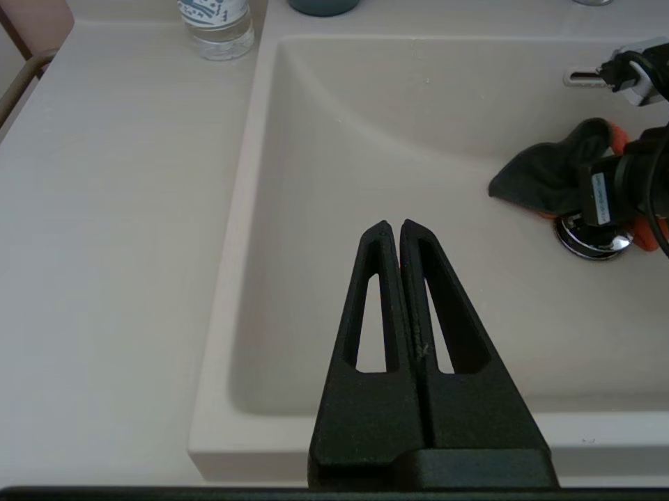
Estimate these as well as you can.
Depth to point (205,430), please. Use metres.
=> 0.213
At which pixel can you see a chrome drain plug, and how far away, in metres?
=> (592,241), 0.411 m
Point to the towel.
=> (548,175)
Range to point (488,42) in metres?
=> 0.405
